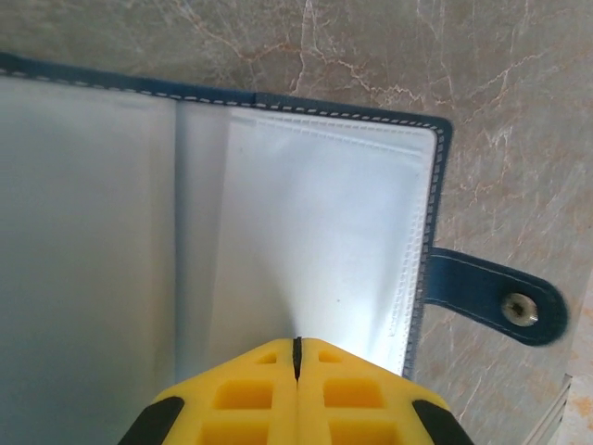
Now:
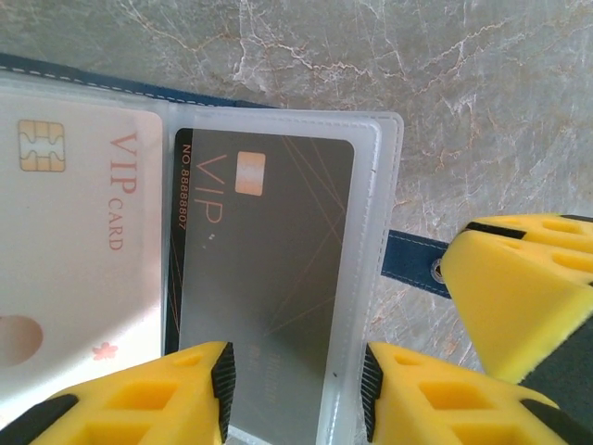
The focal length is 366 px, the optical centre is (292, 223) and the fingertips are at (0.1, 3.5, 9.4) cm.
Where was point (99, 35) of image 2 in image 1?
[141, 34]
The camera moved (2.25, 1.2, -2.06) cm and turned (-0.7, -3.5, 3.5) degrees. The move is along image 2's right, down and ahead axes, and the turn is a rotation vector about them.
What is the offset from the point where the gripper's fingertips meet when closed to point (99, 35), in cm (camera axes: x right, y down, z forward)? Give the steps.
Same point in image 1: (141, 34)
Lens distortion: small
Corrected for the turn = (141, 34) rotated by (0.7, 3.5, -3.5) degrees = (155, 42)
Shift in x = 155 - 99 = 56 px
Pixels from centre = 155 - 292 = -137 px
Depth = (focal length * move right - pixels from centre * move ahead) / shift = (366 * 2.25 - (-137) * (-2.06)) / 56 = (823.5 - 282.22) / 56 = 541.28 / 56 = 9.7 cm
Right of the camera = (x - centre x) * depth / focal length = (99 - 292) * 9.7 / 366 = -5.1 cm
Down from the camera = (y - centre y) * depth / focal length = (35 - 223) * 9.7 / 366 = -5.0 cm
Offset = (right, down, depth) - fingertips = (-5.1, -5.0, 9.7) - (0.1, 3.5, 9.4) = (-5.2, -8.5, 0.3) cm
Between the fingers? no
